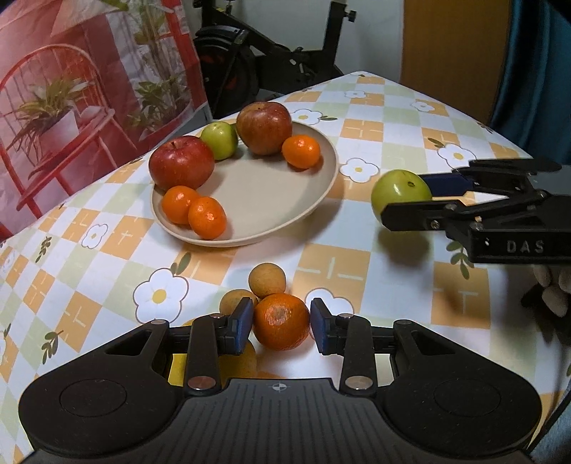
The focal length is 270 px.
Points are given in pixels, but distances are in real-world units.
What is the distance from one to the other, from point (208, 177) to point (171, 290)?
0.127 m

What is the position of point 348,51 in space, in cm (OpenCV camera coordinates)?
(34.2, -95.1, 105.5)

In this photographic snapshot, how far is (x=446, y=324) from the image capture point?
0.162 m

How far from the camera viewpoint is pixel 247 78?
108.3cm

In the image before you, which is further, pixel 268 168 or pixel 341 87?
pixel 341 87

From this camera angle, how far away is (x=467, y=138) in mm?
289

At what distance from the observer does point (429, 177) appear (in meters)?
0.179

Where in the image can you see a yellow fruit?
[228,360]

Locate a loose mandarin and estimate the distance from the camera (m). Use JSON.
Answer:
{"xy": [281, 321], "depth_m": 0.146}

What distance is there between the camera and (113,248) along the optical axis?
0.829 feet

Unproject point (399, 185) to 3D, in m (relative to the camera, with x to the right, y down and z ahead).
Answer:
(0.081, -0.038, 0.166)

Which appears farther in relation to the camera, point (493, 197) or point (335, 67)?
point (335, 67)

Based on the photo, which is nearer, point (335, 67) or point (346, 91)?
point (346, 91)

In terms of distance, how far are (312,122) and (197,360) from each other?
347 mm

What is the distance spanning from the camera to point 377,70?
108.4 centimetres

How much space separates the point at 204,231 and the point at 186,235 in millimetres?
26

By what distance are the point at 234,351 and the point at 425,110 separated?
1.407 ft

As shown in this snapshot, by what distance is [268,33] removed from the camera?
1090 mm

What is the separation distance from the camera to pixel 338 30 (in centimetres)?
78.2
